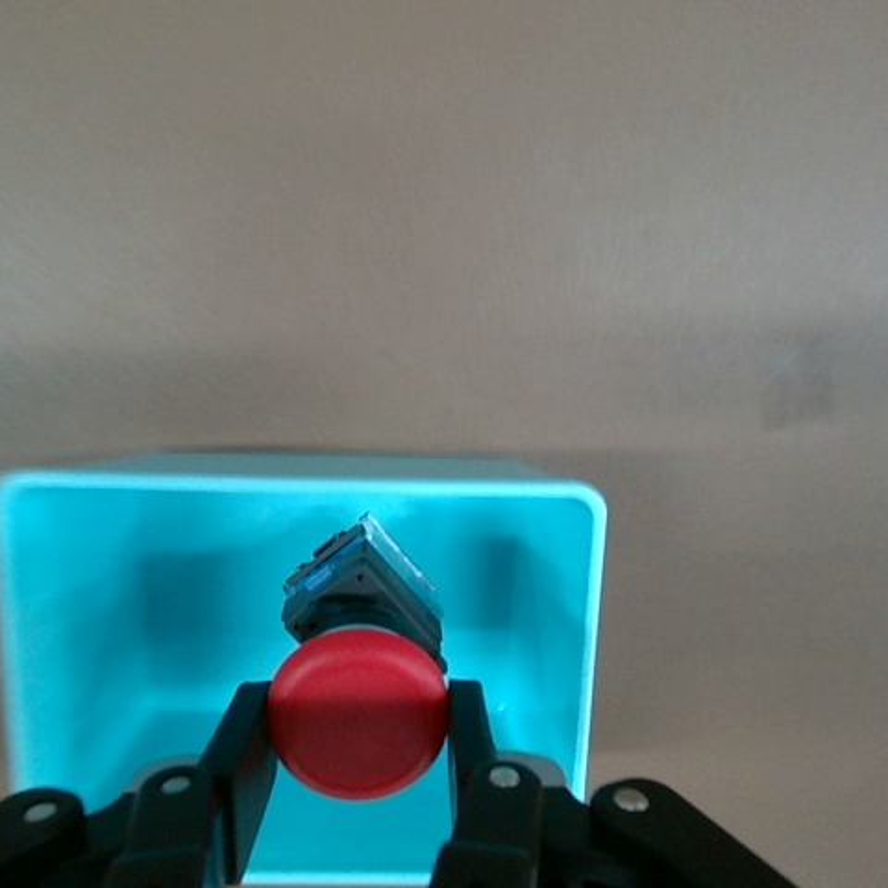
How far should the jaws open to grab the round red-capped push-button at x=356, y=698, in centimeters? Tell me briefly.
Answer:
To grasp the round red-capped push-button at x=356, y=698, the gripper must open about 3.6 cm.
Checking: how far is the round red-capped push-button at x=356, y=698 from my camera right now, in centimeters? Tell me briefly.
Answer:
The distance from the camera to the round red-capped push-button at x=356, y=698 is 14.4 cm.
